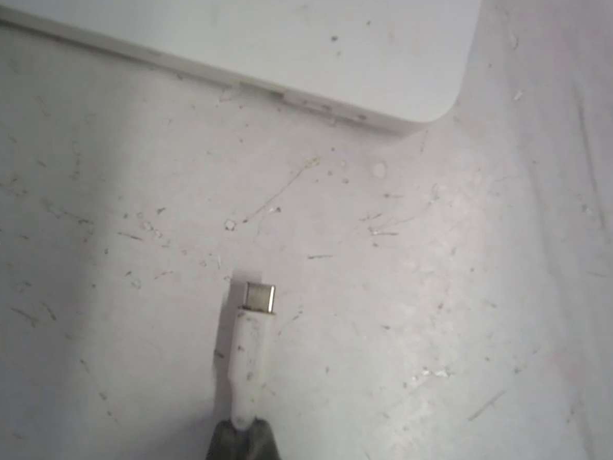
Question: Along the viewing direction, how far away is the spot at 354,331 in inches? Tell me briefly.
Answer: The depth is 4.1 in.

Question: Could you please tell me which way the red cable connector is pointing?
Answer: The connector is white, and points up.

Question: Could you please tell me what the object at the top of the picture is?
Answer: It is a flat, white device or case with a rounded corner.

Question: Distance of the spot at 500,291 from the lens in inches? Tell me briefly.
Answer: About 4.4 in from the camera.

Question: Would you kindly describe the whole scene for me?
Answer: A pale, scuffed surface covered in small scratches and marks fills most of the view. A white device with a rounded corner lies across the top, and a white cable plug with a metal tip is at the bottom, beside the dark end of what looks like a gripper. The picture is slightly blurry.

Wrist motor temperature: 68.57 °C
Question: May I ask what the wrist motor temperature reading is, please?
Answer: 68.57 °C

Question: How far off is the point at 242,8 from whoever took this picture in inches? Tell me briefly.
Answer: Close to 3.8 in.

